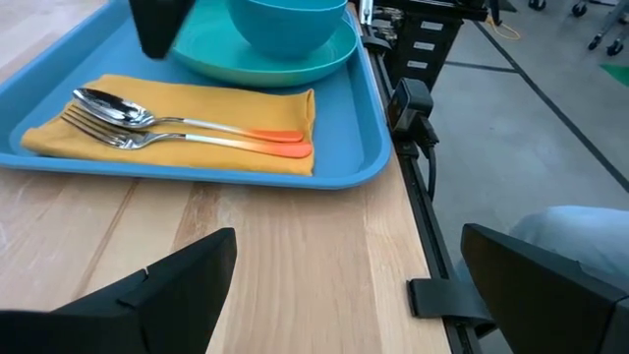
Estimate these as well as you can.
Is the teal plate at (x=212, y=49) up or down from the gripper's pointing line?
You'd move up.

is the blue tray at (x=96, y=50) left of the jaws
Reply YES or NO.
YES

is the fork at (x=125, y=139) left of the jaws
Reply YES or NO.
YES

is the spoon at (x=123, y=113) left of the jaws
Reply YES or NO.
YES

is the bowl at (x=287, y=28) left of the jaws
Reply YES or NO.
YES

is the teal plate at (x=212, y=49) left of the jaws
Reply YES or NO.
YES

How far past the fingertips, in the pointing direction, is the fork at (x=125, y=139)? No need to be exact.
The fork at (x=125, y=139) is 17 cm ahead.

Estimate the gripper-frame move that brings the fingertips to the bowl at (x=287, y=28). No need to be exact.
In the end effector's own frame, reaching the bowl at (x=287, y=28) takes a move of 4 cm to the left, 10 cm up and 30 cm forward.

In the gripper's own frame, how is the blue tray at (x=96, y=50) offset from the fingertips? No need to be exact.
Move the gripper 28 cm to the left, 7 cm up and 32 cm forward.

